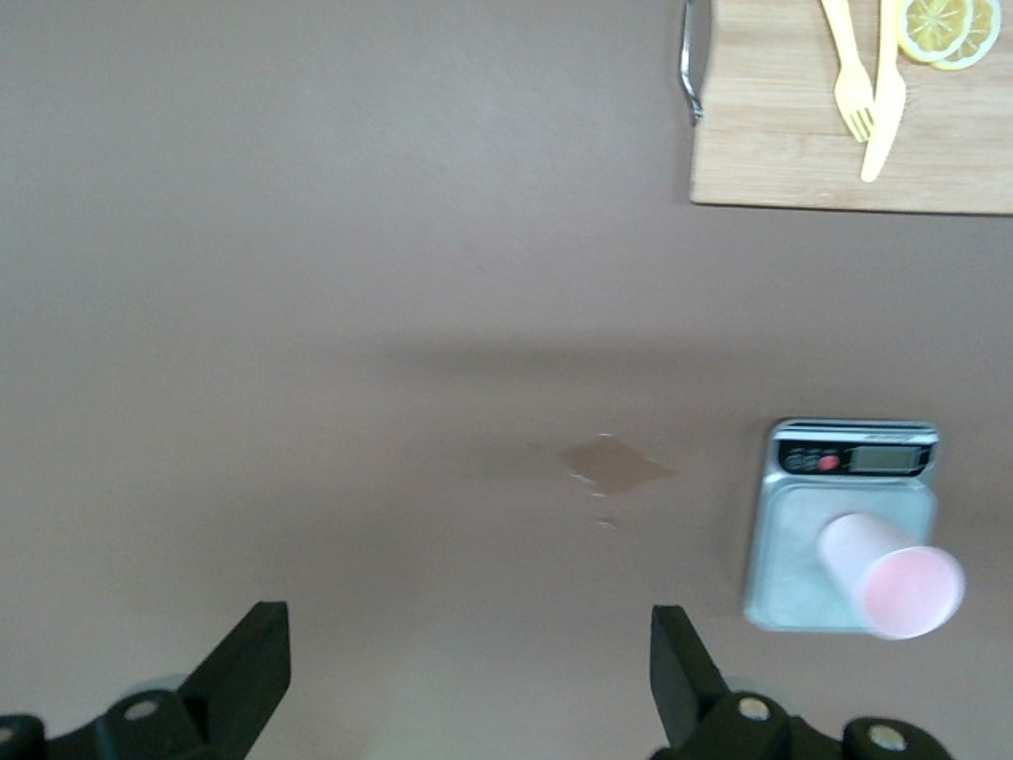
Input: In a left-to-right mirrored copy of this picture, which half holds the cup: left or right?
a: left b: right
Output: a
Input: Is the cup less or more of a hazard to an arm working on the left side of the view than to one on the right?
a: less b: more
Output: a
